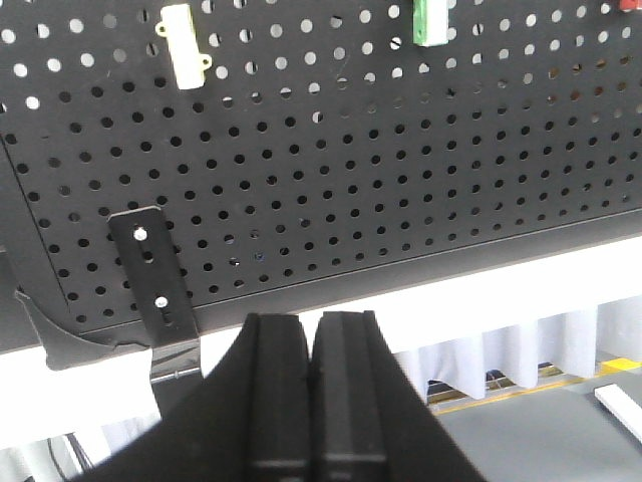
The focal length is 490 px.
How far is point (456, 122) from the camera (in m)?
0.30
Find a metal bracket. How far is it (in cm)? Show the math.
Location: (141, 236)
Endpoints: (135, 210), (180, 377)
Apparent size = √((180 − 135)² + (377 − 210)²) = 173 px
Real size ≈ 10.1 cm
Depth = focal length × real size ÷ apparent size = 490 × 10.1 ÷ 173 = 28.6 cm
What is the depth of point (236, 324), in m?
0.33
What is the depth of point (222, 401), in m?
0.08
